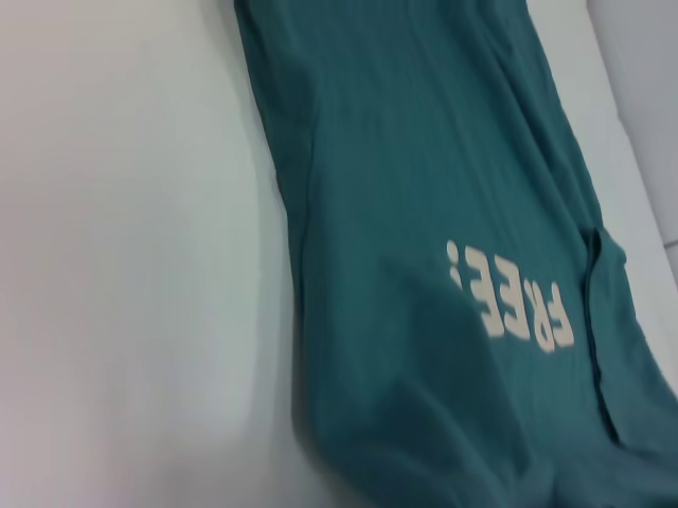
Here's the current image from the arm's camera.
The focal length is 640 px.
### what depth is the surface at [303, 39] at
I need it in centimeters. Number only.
30

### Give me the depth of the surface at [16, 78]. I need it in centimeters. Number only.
19

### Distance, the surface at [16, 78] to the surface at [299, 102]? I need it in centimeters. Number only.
12

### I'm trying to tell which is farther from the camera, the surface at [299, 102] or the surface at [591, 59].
surface at [591, 59]

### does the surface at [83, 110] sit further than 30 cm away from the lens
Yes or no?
no

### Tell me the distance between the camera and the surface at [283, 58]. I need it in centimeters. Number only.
29

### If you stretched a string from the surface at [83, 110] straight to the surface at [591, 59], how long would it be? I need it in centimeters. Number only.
85

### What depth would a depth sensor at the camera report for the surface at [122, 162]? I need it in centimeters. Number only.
21

